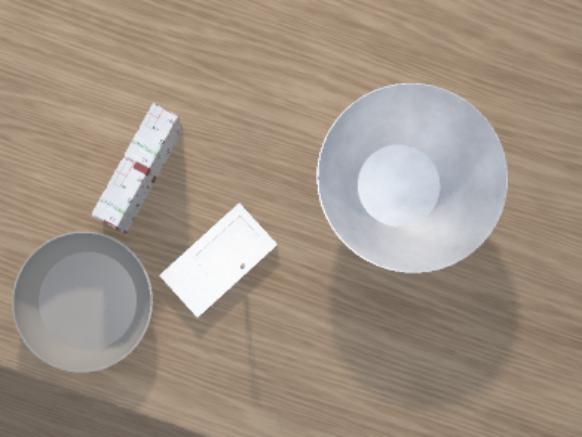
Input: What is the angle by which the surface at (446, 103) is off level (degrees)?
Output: 63 degrees
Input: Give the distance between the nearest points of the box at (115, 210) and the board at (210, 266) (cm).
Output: 6cm
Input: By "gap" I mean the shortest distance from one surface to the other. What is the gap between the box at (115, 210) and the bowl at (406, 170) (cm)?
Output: 15cm
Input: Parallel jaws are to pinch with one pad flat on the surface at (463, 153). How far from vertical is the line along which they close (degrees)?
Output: 53 degrees
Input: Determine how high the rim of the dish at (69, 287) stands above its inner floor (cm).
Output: 3cm
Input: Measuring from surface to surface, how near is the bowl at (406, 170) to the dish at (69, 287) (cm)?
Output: 20cm
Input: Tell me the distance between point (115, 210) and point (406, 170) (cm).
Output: 32cm
